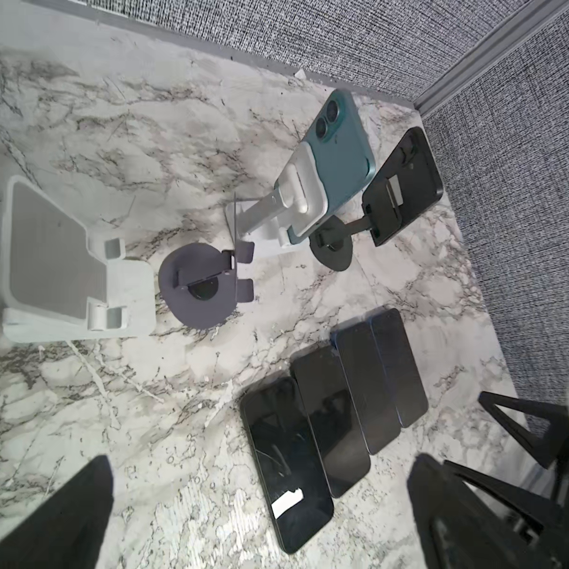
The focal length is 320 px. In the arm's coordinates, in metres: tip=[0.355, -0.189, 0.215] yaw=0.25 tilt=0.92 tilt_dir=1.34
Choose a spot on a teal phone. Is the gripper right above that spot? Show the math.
Teal phone: at (337, 147)
Going straight down, the gripper lands at: (123, 430)
Error right in the image ≈ 0.106 m
Error up in the image ≈ 0.198 m
Image right, in the arm's axes = (cos(yaw), sin(yaw)) = (cos(0.25), sin(0.25)) = (0.969, 0.247)
Image up, in the arm's axes = (-sin(yaw), cos(yaw)) = (-0.247, 0.969)
Move = error right × image right + error up × image up = 0.106 × (0.969, 0.247) + 0.198 × (-0.247, 0.969) = (0.054, 0.218) m
Goal = tip + move = (0.355, -0.189) + (0.054, 0.218) = (0.409, 0.029) m
Length of the move = √(0.054² + 0.218²) = 0.225 m
Lined up (within 0.02 m)? 0.225 ≥ 0.02, so no
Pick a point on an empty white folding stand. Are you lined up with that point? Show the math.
Empty white folding stand: at (66, 275)
Going straight down, the gripper lands at: (123, 430)
Error right in the image ≈ -0.059 m
Error up in the image ≈ 0.088 m
Image right, in the arm's axes = (cos(yaw), sin(yaw)) = (cos(0.25), sin(0.25)) = (0.969, 0.247)
Image up, in the arm's axes = (-sin(yaw), cos(yaw)) = (-0.247, 0.969)
Move = error right × image right + error up × image up = -0.059 × (0.969, 0.247) + 0.088 × (-0.247, 0.969) = (-0.079, 0.071) m
Goal = tip + move = (0.355, -0.189) + (-0.079, 0.071) = (0.276, -0.118) m
Length of the move = √((-0.079)² + 0.071²) = 0.106 m
Lined up (within 0.02 m)? 0.106 ≥ 0.02, so no
